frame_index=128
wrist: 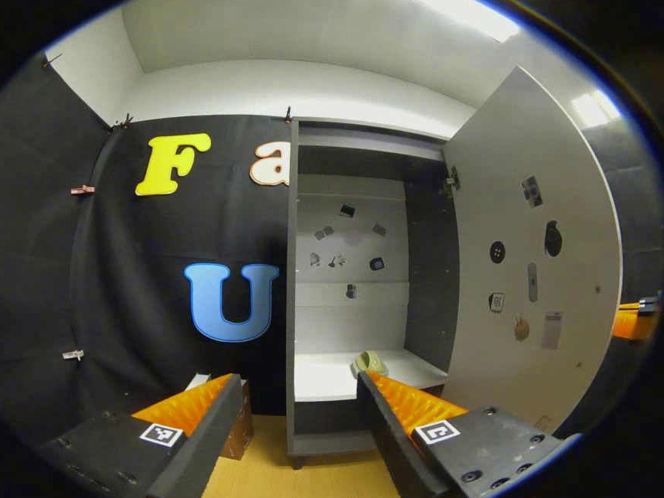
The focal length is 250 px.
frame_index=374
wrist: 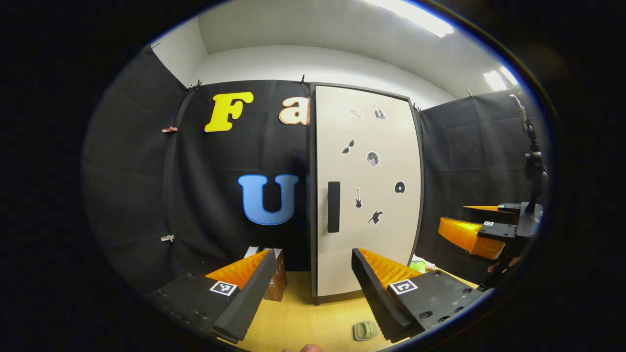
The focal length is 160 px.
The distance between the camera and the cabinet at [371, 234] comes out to 41 centimeters.
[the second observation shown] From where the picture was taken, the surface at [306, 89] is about 87 centimeters away.
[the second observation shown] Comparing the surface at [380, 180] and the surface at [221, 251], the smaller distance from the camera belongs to the surface at [380, 180].
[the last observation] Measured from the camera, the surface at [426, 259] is 85 centimeters away.
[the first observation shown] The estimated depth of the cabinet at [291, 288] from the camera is 40 centimeters.
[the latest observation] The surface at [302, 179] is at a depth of 84 centimeters.
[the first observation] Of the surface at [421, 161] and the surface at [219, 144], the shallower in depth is the surface at [421, 161].
